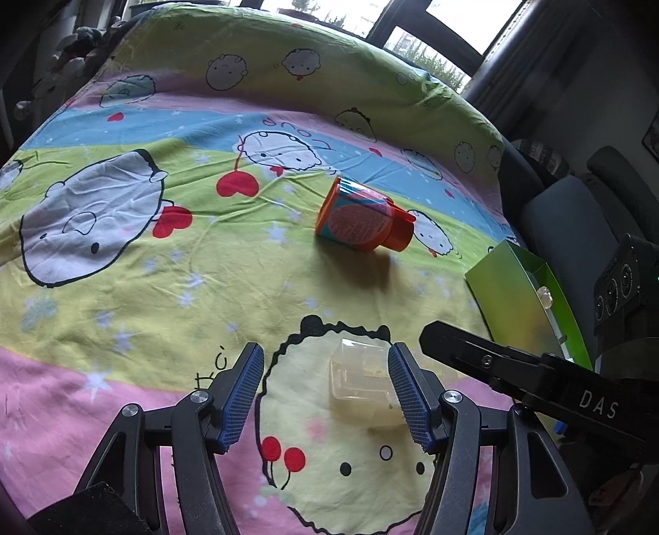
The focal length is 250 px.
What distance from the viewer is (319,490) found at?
0.341ft

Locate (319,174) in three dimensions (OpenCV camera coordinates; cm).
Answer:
(-0.8, -12.4, 27.6)

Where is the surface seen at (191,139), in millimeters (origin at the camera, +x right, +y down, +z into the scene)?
(-152, -160, 223)

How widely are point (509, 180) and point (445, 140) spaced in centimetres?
31.2

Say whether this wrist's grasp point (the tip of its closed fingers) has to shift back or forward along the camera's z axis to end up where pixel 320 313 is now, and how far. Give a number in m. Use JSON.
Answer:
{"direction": "forward", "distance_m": 0.048}

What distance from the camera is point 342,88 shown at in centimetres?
40.2

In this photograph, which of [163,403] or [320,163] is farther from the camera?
[320,163]

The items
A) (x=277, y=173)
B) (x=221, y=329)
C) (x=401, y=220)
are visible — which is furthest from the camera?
(x=277, y=173)

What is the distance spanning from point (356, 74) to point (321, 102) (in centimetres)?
10.2

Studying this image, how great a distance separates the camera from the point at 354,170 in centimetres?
31.9

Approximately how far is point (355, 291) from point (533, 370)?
0.492ft

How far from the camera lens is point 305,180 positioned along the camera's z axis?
0.257 meters

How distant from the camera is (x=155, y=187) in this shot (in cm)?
17.8

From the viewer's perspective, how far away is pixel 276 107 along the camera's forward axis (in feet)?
1.186

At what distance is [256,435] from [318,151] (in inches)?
12.77

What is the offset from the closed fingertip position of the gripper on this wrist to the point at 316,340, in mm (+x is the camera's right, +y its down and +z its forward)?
(-6, 4, 35)

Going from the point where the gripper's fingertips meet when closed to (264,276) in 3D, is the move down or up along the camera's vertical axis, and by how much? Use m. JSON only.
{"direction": "up", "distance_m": 0.038}

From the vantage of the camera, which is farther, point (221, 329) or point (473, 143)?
point (473, 143)

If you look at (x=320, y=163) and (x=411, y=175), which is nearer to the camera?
(x=320, y=163)

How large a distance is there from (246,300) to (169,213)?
102 mm

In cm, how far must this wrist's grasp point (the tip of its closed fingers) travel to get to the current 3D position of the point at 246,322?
5.5

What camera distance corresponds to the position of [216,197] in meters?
0.199

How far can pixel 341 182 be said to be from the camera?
19.6 centimetres

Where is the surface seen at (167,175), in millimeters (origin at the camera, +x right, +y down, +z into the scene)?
(-151, -101, 191)

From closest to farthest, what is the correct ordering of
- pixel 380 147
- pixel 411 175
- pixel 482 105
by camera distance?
pixel 411 175 < pixel 380 147 < pixel 482 105

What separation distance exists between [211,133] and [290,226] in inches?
6.70

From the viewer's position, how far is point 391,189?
0.333m
